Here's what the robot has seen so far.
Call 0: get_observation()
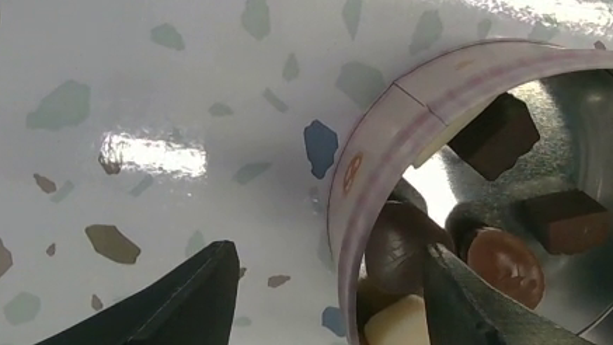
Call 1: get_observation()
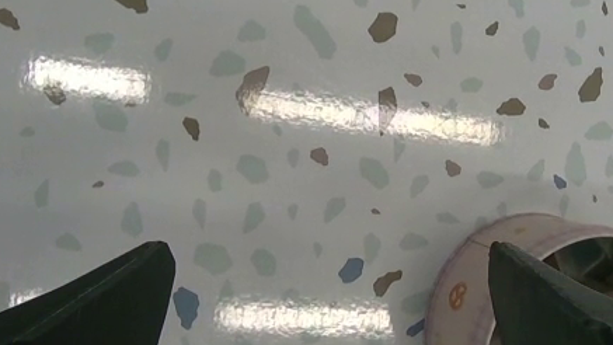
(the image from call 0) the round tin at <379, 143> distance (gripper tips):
0.036 meters
